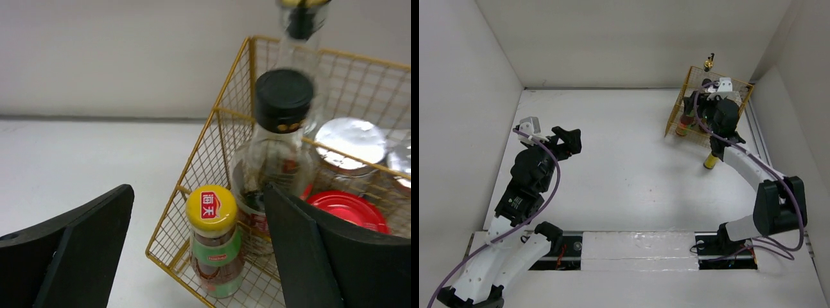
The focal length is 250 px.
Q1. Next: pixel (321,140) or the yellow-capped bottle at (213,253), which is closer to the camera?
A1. the yellow-capped bottle at (213,253)

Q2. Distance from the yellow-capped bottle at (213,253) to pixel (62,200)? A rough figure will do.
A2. 394 millimetres

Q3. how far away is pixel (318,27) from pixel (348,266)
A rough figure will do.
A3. 161 millimetres

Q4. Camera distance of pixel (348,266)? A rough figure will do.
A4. 60 millimetres

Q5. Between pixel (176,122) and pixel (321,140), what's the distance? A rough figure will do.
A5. 361 millimetres

